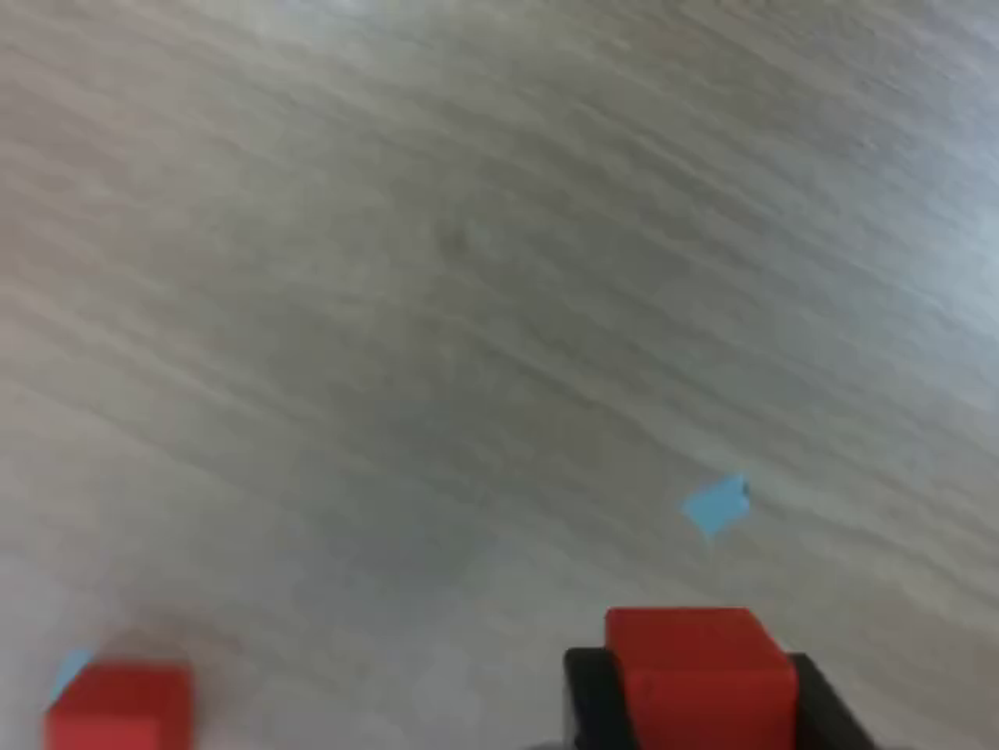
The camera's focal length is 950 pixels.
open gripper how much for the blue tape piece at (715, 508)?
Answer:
1.0 centimetres
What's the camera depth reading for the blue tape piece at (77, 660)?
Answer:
23.4 centimetres
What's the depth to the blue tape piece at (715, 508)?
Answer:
22.8 centimetres
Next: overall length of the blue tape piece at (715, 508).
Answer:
1.5 centimetres
